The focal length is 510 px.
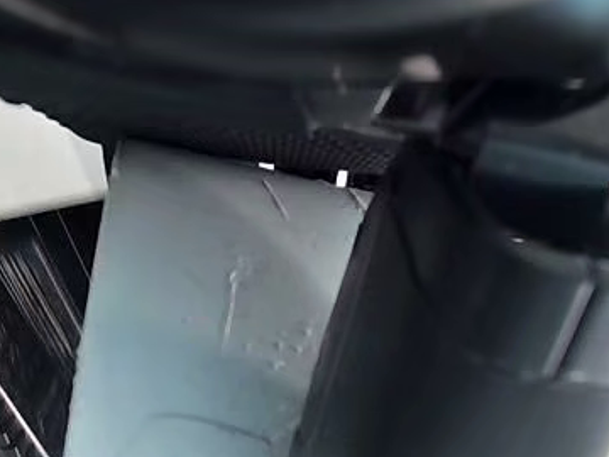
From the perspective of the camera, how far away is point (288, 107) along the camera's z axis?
0.202 feet

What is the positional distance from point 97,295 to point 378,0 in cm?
6.8

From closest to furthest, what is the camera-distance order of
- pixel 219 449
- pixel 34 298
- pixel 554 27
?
pixel 554 27, pixel 219 449, pixel 34 298

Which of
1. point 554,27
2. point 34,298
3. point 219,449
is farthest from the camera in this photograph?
point 34,298

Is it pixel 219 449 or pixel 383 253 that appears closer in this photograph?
pixel 383 253

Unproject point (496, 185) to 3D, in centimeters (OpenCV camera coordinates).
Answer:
(2.1, -0.5, 5.6)

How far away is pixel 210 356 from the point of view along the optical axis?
0.091 m

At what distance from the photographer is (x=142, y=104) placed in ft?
0.210

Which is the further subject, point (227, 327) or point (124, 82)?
point (227, 327)

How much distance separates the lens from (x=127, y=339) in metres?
0.090

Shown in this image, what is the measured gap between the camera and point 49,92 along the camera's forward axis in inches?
2.48

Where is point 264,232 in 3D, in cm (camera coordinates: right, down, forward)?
(-0.7, 0.1, 9.4)

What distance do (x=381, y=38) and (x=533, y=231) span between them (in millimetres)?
25

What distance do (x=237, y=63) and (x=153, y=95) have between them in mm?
12

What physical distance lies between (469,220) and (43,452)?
0.620m

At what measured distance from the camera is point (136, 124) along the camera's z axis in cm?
7.7

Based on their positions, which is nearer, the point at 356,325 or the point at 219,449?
the point at 356,325

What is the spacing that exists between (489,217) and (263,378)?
5.4 centimetres

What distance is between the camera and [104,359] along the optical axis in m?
0.089

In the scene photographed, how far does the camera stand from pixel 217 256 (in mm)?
93

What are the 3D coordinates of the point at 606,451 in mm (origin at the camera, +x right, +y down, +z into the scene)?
(36, 26, 58)

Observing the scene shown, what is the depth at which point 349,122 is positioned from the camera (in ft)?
0.204

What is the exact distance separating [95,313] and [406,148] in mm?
61
